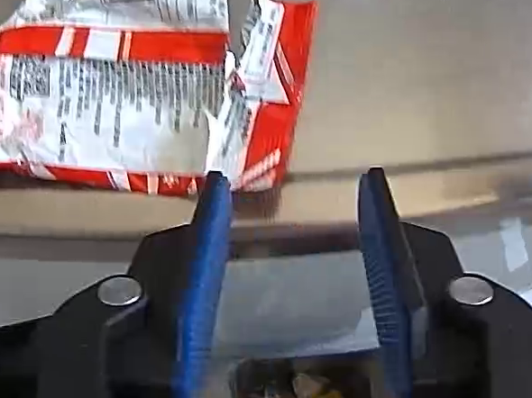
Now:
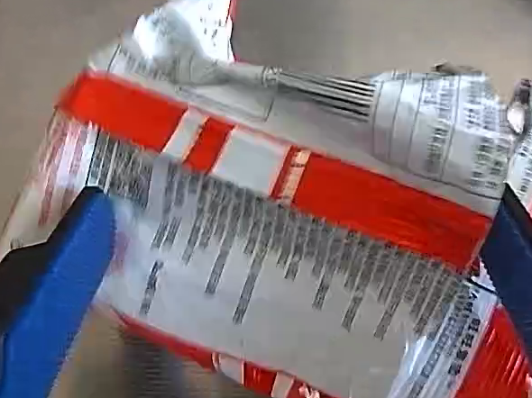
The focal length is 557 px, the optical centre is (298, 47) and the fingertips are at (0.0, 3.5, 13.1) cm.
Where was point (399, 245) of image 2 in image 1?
[188, 64]
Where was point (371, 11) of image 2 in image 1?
out of view
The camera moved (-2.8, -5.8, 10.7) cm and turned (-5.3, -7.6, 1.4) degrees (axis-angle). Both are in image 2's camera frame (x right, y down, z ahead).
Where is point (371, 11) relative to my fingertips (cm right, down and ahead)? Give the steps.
In image 1: out of view, so can't triangulate
Estimated depth ≈ 16.3 cm
Right of the camera = (x − centre x) × depth / focal length = (371 − 298) × 16.3 / 557 = 2.1 cm
Down from the camera = (y − centre y) × depth / focal length = (11 − 47) × 16.3 / 557 = -1.1 cm
From the fingertips = (right, down, depth) − fingertips = (2.1, -1.1, 16.3) − (0.0, 3.5, 13.1) = (2.1, -4.6, 3.2) cm
Is that point where the fingertips would close? no
